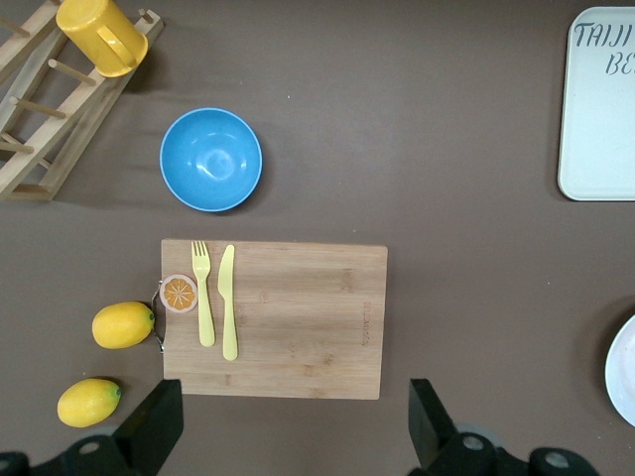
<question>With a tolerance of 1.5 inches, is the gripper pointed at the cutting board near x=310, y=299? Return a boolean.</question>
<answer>false</answer>
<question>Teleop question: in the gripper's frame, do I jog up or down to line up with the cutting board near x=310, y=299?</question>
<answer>down</answer>
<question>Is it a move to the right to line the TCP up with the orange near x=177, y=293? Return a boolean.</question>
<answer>false</answer>
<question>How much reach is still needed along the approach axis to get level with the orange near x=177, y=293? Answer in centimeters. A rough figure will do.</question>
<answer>40 centimeters</answer>
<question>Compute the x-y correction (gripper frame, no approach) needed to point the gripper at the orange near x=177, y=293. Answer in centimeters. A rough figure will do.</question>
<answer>left: 20 centimeters and down: 5 centimeters</answer>
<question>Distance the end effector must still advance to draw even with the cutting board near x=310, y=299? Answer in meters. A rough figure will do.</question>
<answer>0.40 meters</answer>
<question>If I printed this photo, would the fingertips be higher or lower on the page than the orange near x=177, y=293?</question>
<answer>lower</answer>
